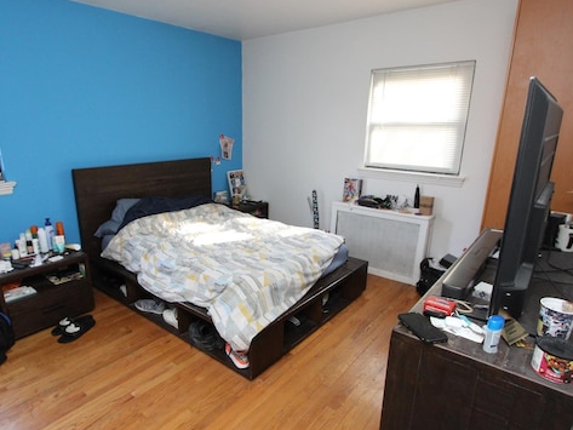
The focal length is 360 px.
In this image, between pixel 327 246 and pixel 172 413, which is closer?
pixel 172 413

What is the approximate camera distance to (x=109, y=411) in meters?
1.83

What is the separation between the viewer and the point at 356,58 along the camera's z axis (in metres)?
3.66

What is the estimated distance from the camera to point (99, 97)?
3101mm

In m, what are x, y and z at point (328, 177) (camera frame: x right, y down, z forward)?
(0.46, -0.41, 4.07)

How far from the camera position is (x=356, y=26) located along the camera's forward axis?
11.8 ft

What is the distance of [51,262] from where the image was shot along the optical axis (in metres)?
2.53

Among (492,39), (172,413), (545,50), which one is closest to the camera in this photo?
(172,413)

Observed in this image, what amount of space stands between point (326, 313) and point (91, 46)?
9.80 ft

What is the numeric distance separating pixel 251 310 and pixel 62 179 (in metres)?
2.09

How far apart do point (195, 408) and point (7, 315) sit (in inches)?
59.9

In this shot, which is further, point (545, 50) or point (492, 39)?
point (492, 39)

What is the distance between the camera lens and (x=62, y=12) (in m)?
2.76

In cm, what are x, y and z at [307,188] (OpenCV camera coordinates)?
(23, -31, 427)

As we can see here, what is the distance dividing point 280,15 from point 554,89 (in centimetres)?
220

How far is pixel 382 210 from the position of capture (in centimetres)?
357

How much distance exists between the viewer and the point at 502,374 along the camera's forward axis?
1.13m

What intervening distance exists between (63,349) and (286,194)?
288 cm

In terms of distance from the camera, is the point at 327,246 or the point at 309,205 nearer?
the point at 327,246

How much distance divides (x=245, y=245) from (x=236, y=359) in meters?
0.96

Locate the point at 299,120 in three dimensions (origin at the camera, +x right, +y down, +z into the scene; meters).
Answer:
(0.14, -1.07, 4.15)

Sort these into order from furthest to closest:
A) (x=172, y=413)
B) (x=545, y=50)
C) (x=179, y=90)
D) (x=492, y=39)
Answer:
1. (x=179, y=90)
2. (x=492, y=39)
3. (x=545, y=50)
4. (x=172, y=413)

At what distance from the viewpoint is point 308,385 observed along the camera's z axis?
6.96 feet
